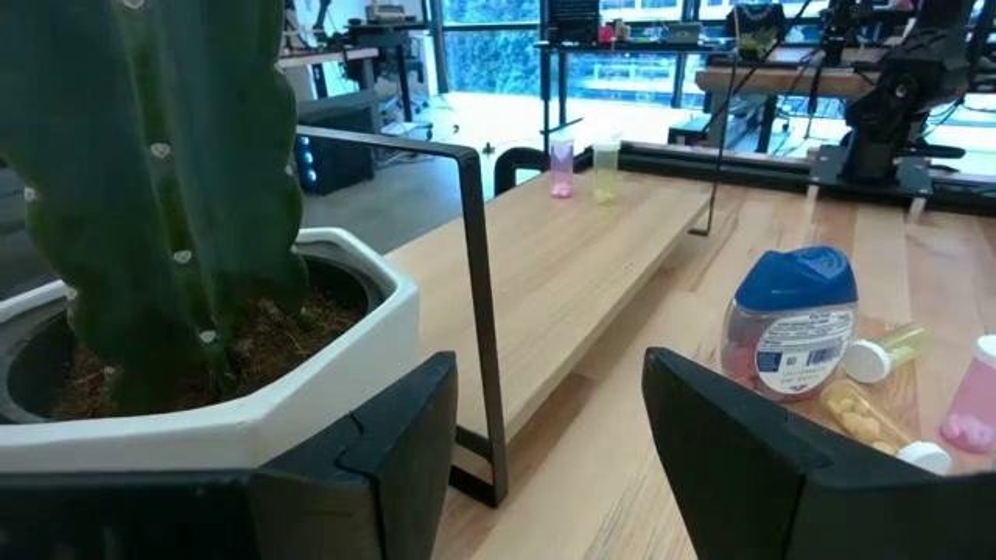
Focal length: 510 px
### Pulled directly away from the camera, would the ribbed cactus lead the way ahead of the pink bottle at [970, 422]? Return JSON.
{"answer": "no"}

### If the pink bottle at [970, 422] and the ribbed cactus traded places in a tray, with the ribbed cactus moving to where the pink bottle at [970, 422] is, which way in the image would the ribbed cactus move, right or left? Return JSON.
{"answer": "right"}

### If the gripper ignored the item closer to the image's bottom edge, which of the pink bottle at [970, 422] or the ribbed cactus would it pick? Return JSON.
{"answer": "the ribbed cactus"}

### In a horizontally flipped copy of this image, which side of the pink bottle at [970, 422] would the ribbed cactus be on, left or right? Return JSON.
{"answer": "right"}

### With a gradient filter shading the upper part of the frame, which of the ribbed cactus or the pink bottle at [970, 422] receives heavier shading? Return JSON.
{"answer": "the ribbed cactus"}

